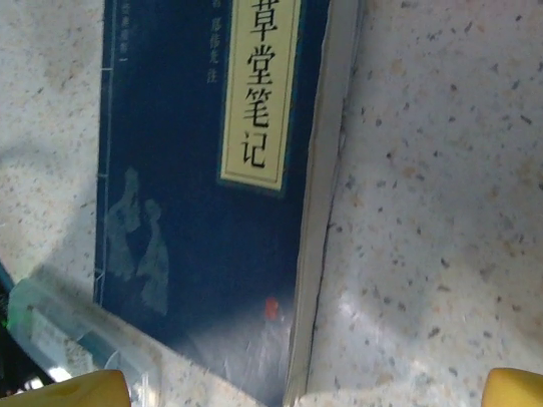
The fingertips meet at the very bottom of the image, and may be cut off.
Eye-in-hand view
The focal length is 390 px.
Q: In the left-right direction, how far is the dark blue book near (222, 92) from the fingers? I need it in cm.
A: left by 2.9
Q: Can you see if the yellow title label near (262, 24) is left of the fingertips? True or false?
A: True
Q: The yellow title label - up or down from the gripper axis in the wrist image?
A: up
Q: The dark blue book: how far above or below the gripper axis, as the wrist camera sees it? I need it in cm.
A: up by 5.9
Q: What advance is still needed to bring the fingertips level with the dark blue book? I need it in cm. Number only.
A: 7.9
